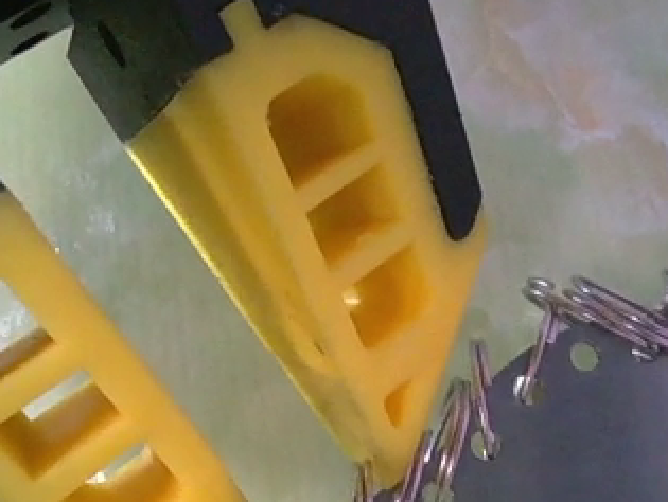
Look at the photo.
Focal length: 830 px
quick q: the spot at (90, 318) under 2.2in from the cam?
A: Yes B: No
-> B
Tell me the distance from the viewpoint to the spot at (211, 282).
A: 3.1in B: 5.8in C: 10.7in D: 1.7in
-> B
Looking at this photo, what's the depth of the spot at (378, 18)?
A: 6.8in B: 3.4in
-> B
